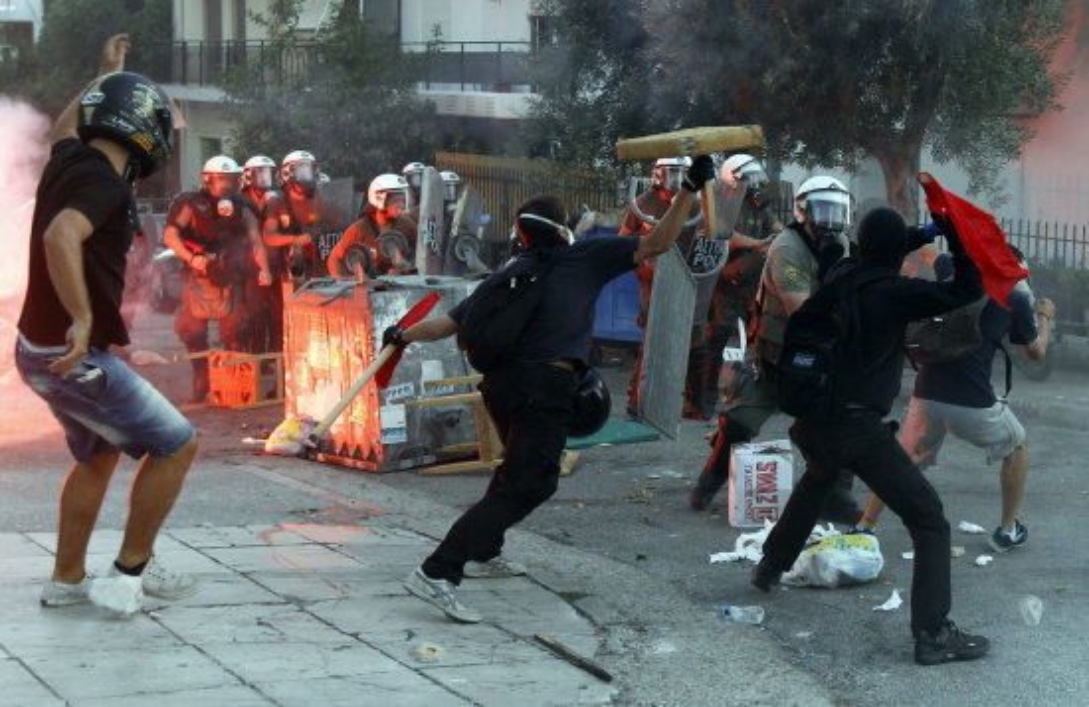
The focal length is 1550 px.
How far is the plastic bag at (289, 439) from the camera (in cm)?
971.9
